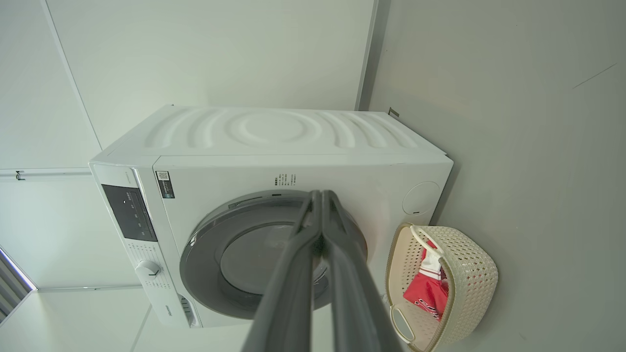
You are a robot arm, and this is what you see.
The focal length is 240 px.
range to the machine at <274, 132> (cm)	63
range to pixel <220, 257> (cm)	61
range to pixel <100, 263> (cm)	132
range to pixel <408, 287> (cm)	64
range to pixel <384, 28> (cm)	92
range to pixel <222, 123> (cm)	67
